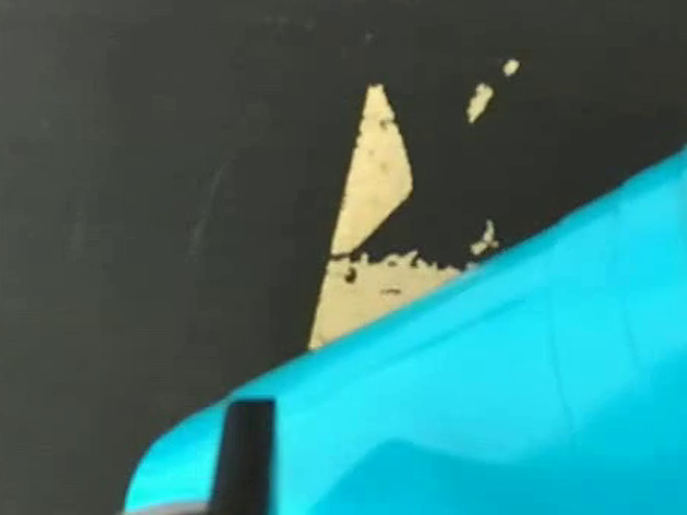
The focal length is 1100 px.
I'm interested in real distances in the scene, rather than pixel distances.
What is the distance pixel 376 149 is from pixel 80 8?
0.334 feet

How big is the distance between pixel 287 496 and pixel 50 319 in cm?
14.5

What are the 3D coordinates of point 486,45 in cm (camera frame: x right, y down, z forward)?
(3.2, -4.8, 25.3)

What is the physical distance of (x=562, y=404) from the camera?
140 mm

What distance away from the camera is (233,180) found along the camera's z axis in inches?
10.71

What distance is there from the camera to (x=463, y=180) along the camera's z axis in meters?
0.247

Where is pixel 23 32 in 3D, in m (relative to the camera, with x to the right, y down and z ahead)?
(-0.090, -0.063, 0.311)

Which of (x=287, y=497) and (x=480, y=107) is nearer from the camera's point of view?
(x=287, y=497)

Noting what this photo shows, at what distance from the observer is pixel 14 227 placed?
0.977ft

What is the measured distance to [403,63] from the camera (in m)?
0.261

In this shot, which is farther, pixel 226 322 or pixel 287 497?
pixel 226 322

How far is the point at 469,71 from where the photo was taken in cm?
25.3

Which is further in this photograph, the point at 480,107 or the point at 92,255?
the point at 92,255

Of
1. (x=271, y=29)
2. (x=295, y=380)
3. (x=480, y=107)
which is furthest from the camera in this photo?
(x=271, y=29)

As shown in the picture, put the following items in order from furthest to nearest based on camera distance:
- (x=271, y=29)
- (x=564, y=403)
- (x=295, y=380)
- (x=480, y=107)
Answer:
(x=271, y=29)
(x=480, y=107)
(x=295, y=380)
(x=564, y=403)

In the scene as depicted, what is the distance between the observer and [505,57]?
9.85 inches

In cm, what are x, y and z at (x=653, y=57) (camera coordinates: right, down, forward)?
(6.5, -4.2, 23.7)

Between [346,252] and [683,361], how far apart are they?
129 mm

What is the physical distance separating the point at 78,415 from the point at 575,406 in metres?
0.168

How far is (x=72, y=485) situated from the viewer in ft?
0.890

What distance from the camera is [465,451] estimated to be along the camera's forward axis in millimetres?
146

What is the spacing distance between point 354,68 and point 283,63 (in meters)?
0.019

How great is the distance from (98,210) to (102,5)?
0.058 metres
